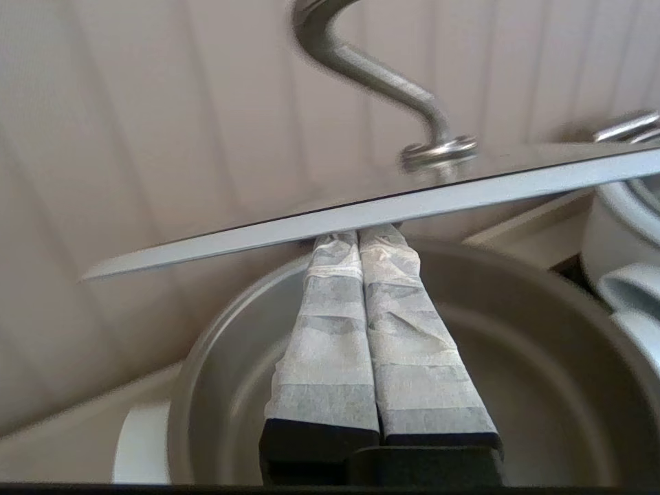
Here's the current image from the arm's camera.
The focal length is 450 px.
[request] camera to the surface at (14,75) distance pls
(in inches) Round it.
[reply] Roughly 13 inches
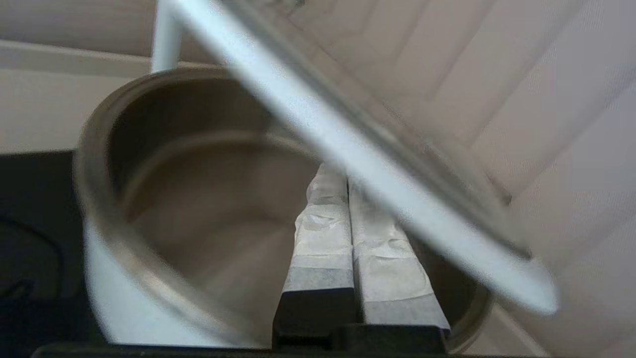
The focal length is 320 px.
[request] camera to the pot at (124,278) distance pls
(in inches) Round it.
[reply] Roughly 6 inches
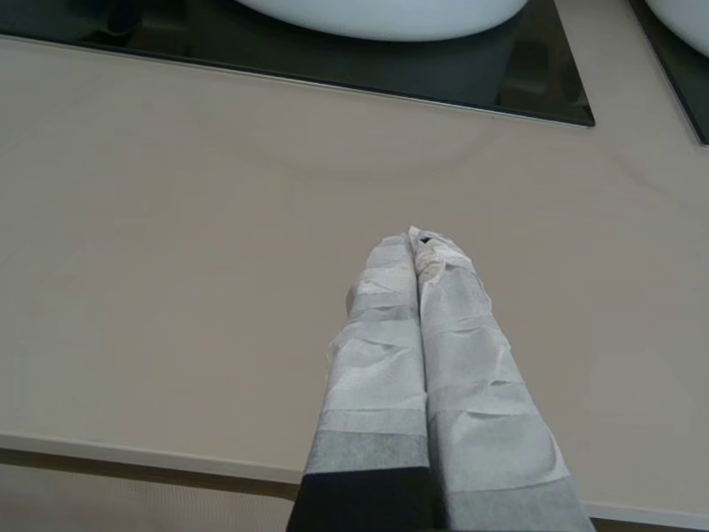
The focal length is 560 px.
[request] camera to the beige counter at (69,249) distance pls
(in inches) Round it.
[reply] Roughly 11 inches
